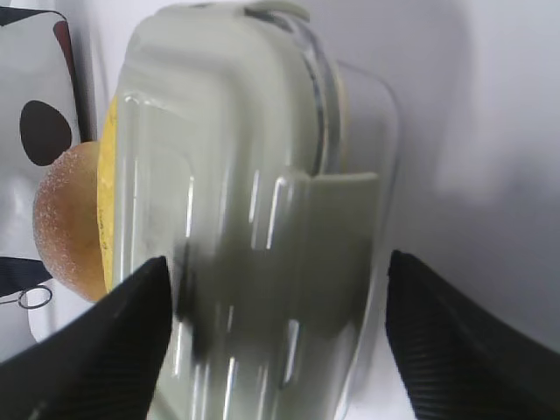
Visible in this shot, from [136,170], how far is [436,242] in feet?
0.309

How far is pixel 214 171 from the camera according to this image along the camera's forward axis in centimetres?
9.7

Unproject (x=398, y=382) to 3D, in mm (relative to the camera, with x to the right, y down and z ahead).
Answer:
(36, 59, 135)

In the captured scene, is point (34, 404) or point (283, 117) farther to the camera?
point (283, 117)

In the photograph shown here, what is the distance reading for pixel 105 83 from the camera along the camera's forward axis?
342mm

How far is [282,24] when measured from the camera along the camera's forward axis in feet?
0.295

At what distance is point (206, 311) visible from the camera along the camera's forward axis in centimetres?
10.6

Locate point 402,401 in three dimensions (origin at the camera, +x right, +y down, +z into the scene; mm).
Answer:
(37, 64, 135)

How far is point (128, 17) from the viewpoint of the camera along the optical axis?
11.41 inches

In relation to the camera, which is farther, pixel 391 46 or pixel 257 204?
pixel 391 46

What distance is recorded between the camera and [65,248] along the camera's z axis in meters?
0.284

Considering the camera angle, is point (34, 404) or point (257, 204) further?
point (257, 204)

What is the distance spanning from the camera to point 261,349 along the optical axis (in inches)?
3.78

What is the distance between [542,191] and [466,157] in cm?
2.0

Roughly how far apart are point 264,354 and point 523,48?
3.57 inches

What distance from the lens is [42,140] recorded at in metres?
0.356

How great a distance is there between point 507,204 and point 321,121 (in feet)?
0.175

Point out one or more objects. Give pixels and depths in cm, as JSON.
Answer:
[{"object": "bread", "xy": [66, 219], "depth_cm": 28.2}, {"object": "box", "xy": [253, 219], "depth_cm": 9.0}]
